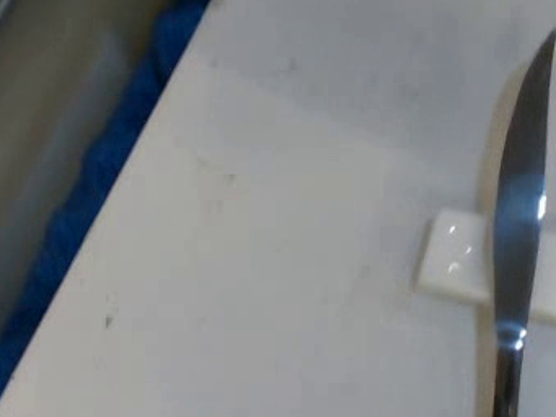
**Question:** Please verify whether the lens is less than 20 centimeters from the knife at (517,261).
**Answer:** No.

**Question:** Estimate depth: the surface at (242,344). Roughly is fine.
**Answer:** 39 centimeters.

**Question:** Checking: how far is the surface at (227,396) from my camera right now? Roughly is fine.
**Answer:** 38 centimeters.

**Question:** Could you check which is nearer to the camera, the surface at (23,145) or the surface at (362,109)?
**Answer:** The surface at (362,109).

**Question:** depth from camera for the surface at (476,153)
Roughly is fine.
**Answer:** 39 centimeters.

